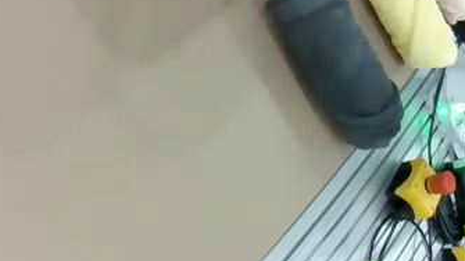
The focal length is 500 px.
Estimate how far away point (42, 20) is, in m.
0.397
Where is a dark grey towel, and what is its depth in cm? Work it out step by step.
Position in the image: (324, 40)
Endpoints: (303, 77), (370, 43)
Size in the image = √((370 − 303)² + (77 − 43)²) = 75 px
True size ≈ 8.0 cm
Distance = focal length × true size / size in the image = 500 × 8.0 / 75 = 53.3 cm
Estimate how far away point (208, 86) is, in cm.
47.6
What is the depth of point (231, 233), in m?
0.466
